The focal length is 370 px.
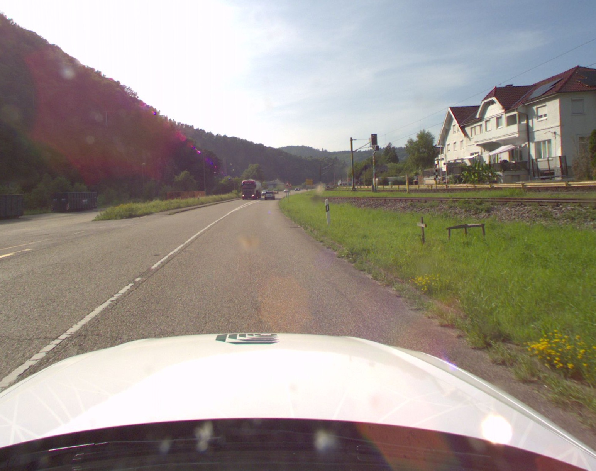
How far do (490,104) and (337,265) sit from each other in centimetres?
4933

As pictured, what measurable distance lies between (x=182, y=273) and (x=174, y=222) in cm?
1288

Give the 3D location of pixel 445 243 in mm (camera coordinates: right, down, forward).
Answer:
(3216, 120, 9102)

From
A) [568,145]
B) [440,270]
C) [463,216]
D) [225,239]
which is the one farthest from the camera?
[568,145]

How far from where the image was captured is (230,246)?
35.5ft

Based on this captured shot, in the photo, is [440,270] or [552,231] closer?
[440,270]

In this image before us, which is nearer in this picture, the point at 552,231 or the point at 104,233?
the point at 552,231

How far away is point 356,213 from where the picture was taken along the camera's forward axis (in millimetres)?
20008

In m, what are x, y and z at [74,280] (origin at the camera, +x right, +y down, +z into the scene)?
(-4.01, 0.82, 6.28)

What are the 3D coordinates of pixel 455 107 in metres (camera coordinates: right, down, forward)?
(23.58, -19.51, 59.77)

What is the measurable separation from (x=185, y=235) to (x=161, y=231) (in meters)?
2.08

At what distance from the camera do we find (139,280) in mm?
6448

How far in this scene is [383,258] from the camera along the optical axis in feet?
25.5

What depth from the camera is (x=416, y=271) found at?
653cm

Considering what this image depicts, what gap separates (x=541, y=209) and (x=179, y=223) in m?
14.4

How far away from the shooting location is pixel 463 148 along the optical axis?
2312 inches

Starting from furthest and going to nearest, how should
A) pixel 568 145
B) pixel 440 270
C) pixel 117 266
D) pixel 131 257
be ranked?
pixel 568 145
pixel 131 257
pixel 117 266
pixel 440 270

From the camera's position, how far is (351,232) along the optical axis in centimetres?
1193

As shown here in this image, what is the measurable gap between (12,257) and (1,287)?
341 centimetres

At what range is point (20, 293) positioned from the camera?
17.7 ft

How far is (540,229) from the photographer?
30.7 feet

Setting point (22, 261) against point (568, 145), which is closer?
point (22, 261)

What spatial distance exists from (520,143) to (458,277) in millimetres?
47210
